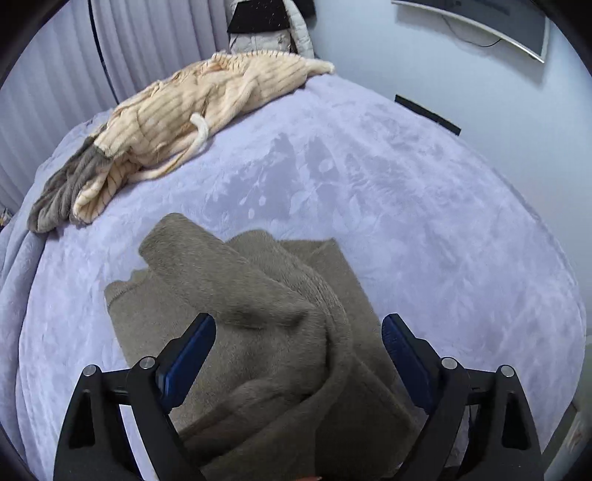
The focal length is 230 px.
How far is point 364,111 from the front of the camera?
346 millimetres

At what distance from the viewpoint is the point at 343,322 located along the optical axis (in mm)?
170

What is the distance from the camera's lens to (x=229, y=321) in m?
0.176

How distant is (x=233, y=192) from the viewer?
0.892 ft

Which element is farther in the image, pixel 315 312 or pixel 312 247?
pixel 312 247

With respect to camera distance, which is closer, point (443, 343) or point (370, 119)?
point (443, 343)

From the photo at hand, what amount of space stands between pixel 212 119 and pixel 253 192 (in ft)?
0.691

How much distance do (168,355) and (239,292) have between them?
0.098m

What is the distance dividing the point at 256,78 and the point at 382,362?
1.678ft

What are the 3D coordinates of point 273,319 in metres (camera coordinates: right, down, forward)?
(-0.018, 0.052, 0.168)

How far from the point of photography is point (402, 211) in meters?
0.244

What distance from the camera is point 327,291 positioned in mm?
183

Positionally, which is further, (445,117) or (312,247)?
(445,117)

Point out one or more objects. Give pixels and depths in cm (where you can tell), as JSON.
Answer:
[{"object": "monitor", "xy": [481, 22]}, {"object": "cream ribbed garment", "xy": [192, 99], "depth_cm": 31.1}, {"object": "olive-brown knit sweater", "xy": [258, 296], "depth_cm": 16.9}, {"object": "lavender bed cover", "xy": [407, 221], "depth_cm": 23.8}]

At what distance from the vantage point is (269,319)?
16.9cm

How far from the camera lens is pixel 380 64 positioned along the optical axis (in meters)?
0.736

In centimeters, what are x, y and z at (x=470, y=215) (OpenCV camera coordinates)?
(22.4, -4.7, 23.1)

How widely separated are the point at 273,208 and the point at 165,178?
196 mm
